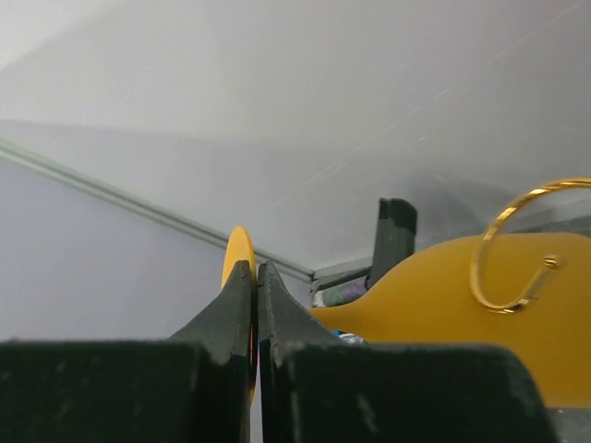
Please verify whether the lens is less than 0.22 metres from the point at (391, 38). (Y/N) N.
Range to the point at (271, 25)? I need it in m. Approximately 0.390 metres.
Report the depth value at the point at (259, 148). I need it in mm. I'd say 591 millimetres.
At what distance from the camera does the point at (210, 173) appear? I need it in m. Looks like 0.699 metres.
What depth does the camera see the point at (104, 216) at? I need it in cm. Roughly 86.7 centimetres from the viewpoint.
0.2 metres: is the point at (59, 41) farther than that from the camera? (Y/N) Y.
